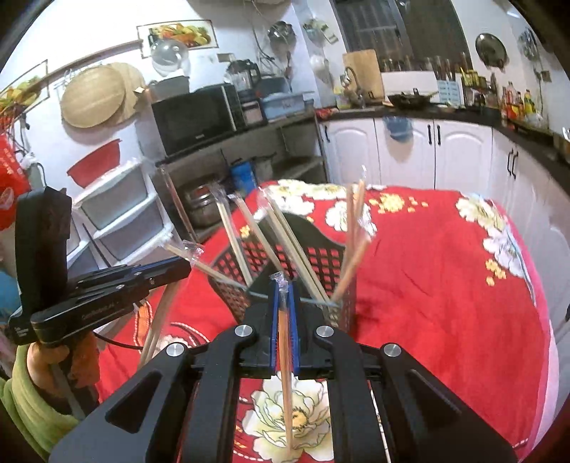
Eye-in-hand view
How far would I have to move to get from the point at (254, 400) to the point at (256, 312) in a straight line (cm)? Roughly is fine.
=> Approx. 21 cm
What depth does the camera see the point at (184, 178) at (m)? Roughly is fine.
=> Approx. 1.17 m
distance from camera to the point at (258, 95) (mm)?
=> Approx. 1081 mm
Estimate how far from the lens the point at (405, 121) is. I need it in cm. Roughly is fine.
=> Approx. 104 cm
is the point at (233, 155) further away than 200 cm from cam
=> No
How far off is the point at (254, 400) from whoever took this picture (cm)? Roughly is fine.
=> Approx. 21 cm
